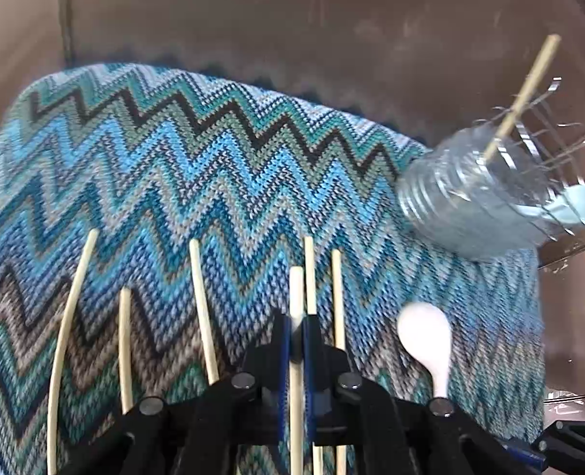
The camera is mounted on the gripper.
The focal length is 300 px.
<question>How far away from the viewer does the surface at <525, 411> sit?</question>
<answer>Approx. 9.0 inches.</answer>
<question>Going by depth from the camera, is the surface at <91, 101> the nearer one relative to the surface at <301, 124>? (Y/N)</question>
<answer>Y.</answer>
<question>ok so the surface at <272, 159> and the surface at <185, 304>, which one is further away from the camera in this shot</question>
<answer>The surface at <272, 159>.</answer>
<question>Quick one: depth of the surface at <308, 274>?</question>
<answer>Approx. 7.4 inches.</answer>
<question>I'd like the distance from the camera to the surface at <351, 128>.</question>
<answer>Approx. 10.1 inches.</answer>
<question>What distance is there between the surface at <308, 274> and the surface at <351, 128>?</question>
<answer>Approx. 5.8 inches.</answer>
